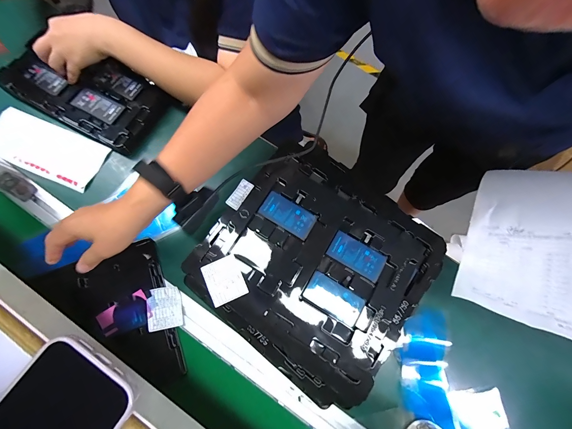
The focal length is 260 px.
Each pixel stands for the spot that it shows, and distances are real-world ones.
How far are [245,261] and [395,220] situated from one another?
247 millimetres

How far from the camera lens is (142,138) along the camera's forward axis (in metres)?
0.48

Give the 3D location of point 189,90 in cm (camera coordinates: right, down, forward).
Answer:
(-17.2, -22.2, 47.3)

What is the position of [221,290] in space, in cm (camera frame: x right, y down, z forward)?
(-9.1, 10.7, 37.3)

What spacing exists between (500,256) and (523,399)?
0.918 feet

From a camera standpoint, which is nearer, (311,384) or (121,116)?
(311,384)

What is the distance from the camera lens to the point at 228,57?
0.44 m

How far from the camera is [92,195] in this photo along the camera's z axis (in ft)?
1.45

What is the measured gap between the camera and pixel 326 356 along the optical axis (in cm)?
36.2

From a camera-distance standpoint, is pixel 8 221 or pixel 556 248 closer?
pixel 556 248

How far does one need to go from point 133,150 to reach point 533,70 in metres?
0.54

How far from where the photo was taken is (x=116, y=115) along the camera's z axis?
1.522 feet

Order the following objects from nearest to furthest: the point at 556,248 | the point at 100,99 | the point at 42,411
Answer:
the point at 42,411, the point at 556,248, the point at 100,99

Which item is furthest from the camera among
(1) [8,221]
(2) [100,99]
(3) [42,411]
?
(2) [100,99]

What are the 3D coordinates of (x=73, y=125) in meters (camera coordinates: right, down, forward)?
(-0.370, -0.155, 0.459)

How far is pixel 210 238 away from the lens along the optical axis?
40.4cm

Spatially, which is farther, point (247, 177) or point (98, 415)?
point (247, 177)

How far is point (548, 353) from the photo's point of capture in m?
0.44

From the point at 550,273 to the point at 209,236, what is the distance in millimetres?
448

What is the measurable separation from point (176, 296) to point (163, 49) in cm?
39.8

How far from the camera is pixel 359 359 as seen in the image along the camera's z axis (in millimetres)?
361

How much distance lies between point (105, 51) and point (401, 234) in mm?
554

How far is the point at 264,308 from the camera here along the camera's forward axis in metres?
0.37
